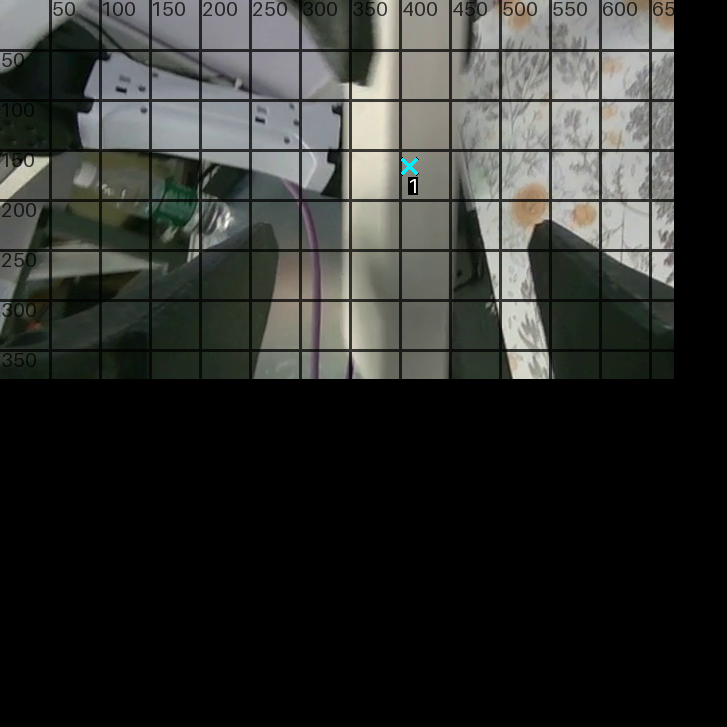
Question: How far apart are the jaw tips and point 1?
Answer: 2.5cm

